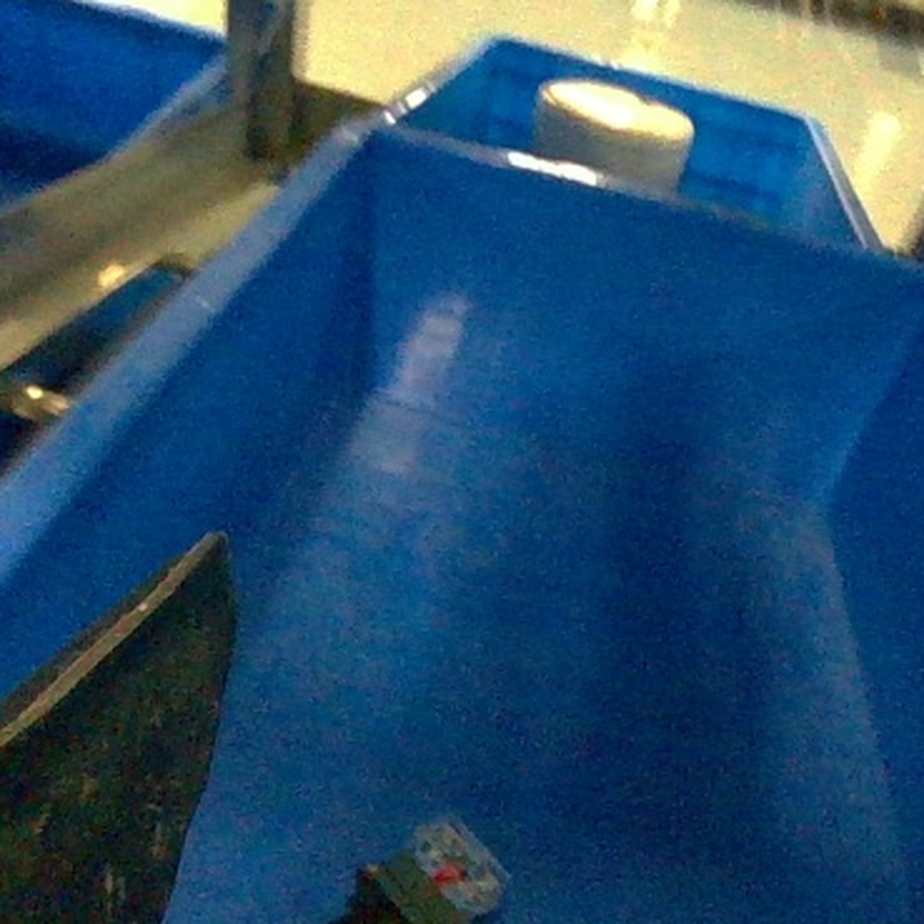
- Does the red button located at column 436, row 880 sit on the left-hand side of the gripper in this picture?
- Yep.
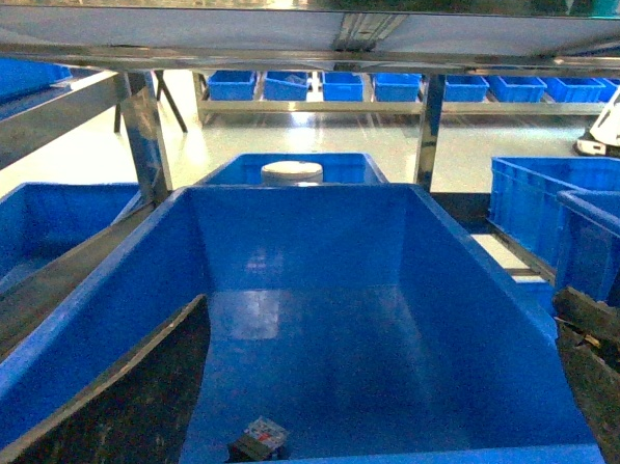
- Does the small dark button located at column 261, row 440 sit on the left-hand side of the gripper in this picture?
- Yep.
